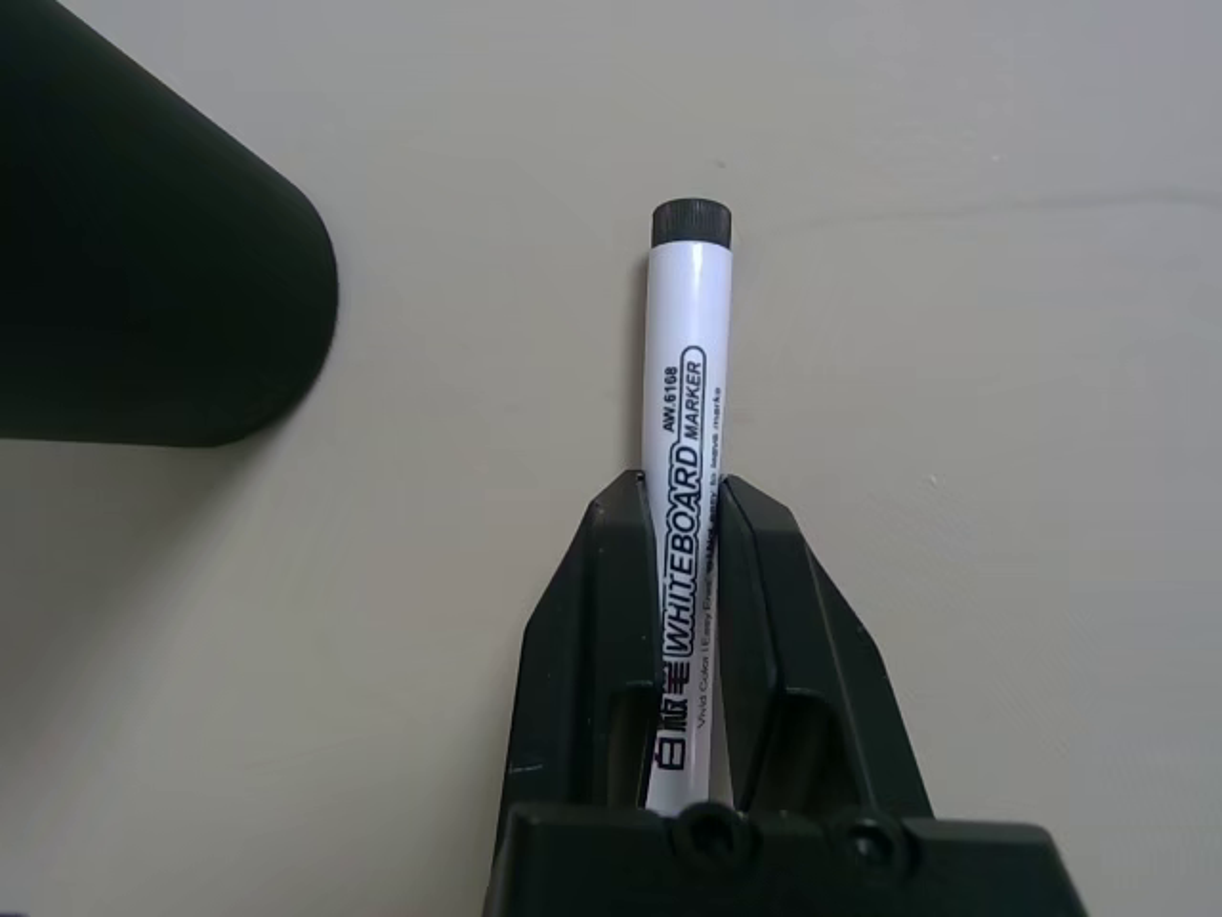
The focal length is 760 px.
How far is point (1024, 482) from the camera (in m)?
0.121
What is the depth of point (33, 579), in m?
0.173
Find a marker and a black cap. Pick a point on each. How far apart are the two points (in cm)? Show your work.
Marker: pixel (690, 256), depth ~ 12.9 cm
Black cap: pixel (690, 218), depth ~ 13.0 cm
Gap across the image ~ 0.7 cm
Depth gap = 13.0 - 12.9 = 0.1 cm
Total distance = sqrt(gap across the image**2 + depth gap**2) = sqrt(0.7**2 + 0.1**2) = 0.7 cm
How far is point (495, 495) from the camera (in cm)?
14.3
